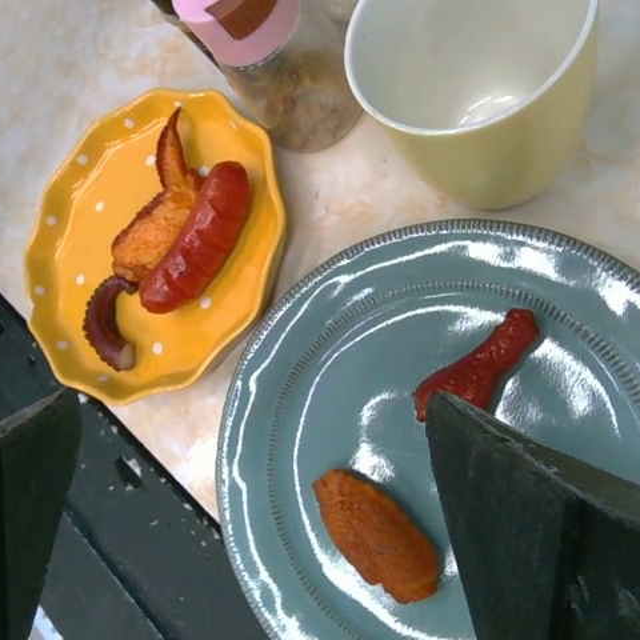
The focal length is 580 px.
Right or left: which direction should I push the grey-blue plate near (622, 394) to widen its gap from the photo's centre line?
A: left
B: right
B: right
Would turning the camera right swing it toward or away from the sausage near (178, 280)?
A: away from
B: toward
A: away from
